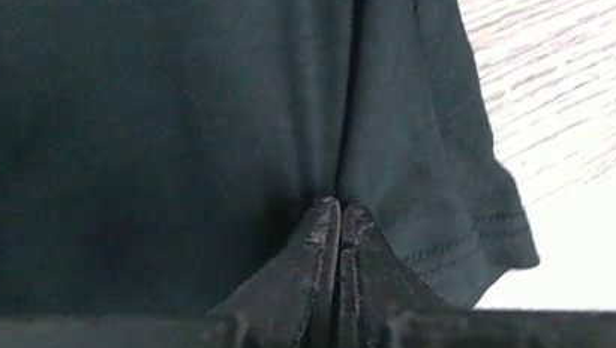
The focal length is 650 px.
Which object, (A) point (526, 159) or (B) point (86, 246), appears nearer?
(B) point (86, 246)

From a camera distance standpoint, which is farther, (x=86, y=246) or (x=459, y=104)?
(x=459, y=104)

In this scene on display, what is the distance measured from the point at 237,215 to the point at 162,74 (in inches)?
1.39

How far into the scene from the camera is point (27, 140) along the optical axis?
12.7 cm

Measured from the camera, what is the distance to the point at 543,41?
16.6 cm

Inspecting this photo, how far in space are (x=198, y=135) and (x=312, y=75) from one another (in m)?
0.03

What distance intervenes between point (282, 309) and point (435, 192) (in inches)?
3.30

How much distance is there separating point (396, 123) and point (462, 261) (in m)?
0.04

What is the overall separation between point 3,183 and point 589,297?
6.58 inches

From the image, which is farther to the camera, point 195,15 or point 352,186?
point 352,186

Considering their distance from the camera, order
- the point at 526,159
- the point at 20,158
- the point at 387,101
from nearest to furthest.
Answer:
1. the point at 20,158
2. the point at 387,101
3. the point at 526,159

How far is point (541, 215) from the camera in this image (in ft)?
0.59

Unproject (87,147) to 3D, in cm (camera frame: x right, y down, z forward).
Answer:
(-4.4, -0.5, 13.2)

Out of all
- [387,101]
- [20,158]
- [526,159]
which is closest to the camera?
[20,158]

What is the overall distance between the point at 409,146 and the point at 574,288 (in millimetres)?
80

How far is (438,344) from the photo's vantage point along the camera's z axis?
0.03 meters

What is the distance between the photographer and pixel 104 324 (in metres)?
0.04

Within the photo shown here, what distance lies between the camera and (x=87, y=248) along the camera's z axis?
13.7 cm

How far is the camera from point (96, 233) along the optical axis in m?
0.14

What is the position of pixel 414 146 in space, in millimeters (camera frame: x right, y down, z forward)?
(26, -7, 157)

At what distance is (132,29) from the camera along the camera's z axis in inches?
5.07

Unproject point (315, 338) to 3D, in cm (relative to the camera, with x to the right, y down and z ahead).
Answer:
(0.1, 2.0, 8.2)

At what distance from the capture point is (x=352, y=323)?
85mm
